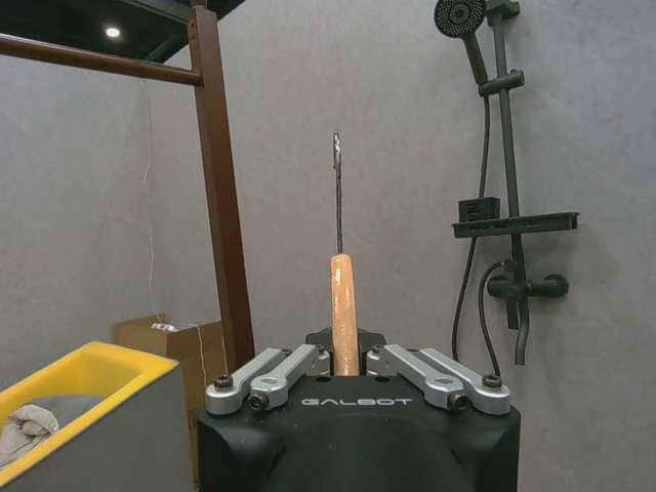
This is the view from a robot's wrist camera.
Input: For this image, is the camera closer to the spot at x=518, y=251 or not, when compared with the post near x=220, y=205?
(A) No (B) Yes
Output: (A) No
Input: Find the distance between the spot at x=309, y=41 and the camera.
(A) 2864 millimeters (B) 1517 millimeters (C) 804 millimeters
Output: (B) 1517 millimeters
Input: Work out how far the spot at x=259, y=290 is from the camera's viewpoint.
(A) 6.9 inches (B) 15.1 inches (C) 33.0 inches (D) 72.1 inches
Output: (D) 72.1 inches
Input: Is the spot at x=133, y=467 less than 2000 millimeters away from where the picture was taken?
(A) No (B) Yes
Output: (B) Yes
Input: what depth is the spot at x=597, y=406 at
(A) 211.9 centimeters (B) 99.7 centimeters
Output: (B) 99.7 centimeters
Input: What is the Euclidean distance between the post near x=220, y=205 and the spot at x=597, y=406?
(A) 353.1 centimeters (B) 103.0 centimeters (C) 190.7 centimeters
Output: (B) 103.0 centimeters
